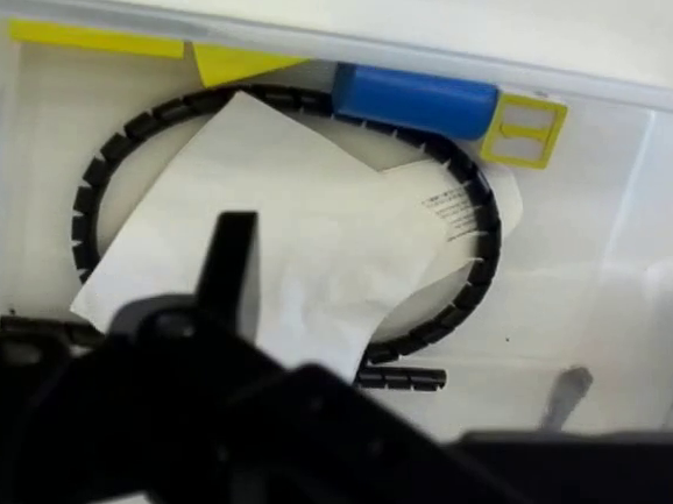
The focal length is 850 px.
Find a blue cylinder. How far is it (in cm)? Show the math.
Location: (445, 105)
Edge pixels: (333, 90), (492, 114)
Apparent span = sqrt((492 - 333)^2 + (114 - 90)^2) = 161 px
True span ≈ 6.4 cm
Depth = focal length * true span / apparent span = 850 * 6.4 / 161 = 33.8 cm
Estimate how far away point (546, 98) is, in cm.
37.2
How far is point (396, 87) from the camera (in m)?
0.328
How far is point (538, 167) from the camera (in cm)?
35.1
